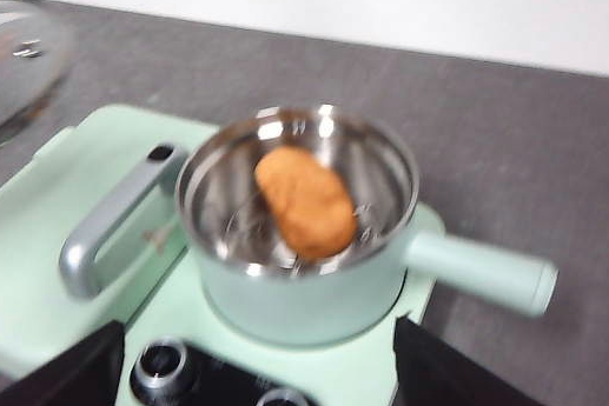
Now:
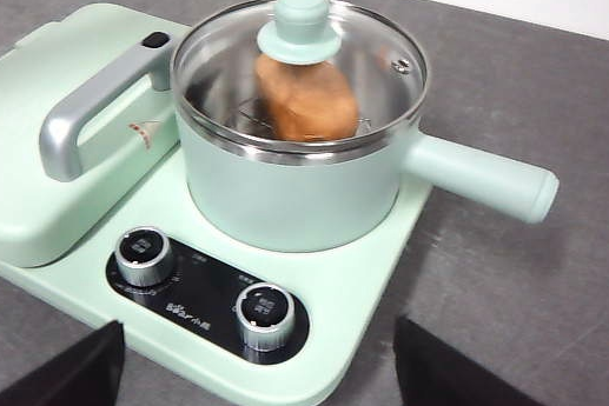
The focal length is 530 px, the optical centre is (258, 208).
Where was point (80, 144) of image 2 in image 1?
[97, 260]
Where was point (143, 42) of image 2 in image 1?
[149, 157]
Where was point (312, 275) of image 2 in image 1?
[328, 374]
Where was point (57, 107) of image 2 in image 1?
[74, 233]
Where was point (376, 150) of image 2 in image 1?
[374, 257]
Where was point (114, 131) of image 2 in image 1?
[128, 242]
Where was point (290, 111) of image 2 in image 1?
[290, 218]
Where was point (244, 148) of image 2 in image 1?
[248, 272]
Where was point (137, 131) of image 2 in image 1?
[149, 241]
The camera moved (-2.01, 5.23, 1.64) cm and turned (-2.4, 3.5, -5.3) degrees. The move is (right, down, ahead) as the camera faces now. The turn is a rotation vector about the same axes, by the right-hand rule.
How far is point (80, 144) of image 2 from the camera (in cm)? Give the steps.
Same point in image 1: (97, 260)
Lens distortion: small
Without the rotation = (97, 260) rotated by (2.4, -3.5, 5.3) degrees = (58, 222)
Disparity in y = 222 − 144 = 78 px
Pixels from centre = 222 − 208 = 14 px
Depth = (focal length × move down − pixels from centre × move ahead) / disparity = (530 × 5.23 − 14 × 1.64) / 78 = (2771.9 − 22.96) / 78 = 2748.94 / 78 = 35.2 cm
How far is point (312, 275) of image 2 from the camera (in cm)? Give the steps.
Same point in image 1: (328, 374)
Lens distortion: small
Without the rotation = (328, 374) rotated by (2.4, -3.5, 5.3) degrees = (280, 353)
Disparity in y = 353 − 275 = 78 px
Pixels from centre = 353 − 208 = 145 px
Depth = (focal length × move down − pixels from centre × move ahead) / disparity = (530 × 5.23 − 145 × 1.64) / 78 = (2771.9 − 237.8) / 78 = 2534.1 / 78 = 32.5 cm
